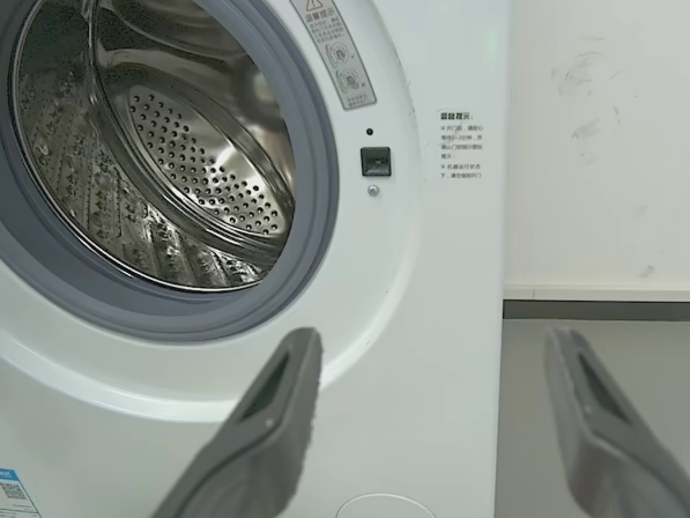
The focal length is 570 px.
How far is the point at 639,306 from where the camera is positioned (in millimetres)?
1034

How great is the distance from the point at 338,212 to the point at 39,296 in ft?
1.013

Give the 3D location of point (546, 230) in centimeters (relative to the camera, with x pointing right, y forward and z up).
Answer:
(36.8, 102.4, 5.4)

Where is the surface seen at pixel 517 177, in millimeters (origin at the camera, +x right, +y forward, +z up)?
(304, 1001, 146)

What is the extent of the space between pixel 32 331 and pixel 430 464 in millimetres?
410

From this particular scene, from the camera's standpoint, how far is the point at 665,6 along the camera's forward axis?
843mm

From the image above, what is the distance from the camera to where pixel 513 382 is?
36.61 inches

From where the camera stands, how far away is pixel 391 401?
0.516m

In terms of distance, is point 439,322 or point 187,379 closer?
point 439,322

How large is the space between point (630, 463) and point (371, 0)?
36.5 cm

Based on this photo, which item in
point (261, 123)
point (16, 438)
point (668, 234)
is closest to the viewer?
point (16, 438)

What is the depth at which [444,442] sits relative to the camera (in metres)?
0.525

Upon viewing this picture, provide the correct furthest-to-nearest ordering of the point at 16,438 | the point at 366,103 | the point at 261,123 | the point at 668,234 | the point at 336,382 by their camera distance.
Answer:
the point at 668,234 → the point at 261,123 → the point at 16,438 → the point at 336,382 → the point at 366,103

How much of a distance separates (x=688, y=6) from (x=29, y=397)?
1014 millimetres

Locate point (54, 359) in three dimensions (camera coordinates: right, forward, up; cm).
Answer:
(-28.8, 60.3, -10.1)

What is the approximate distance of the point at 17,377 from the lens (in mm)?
599

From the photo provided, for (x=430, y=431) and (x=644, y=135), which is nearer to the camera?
(x=430, y=431)

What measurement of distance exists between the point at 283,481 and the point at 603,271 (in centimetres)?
106.3

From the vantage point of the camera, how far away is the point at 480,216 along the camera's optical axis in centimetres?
42.2

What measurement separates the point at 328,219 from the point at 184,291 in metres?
0.215

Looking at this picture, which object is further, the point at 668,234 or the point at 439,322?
the point at 668,234

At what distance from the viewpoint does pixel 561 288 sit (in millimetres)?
1053

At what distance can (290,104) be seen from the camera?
43.8 centimetres
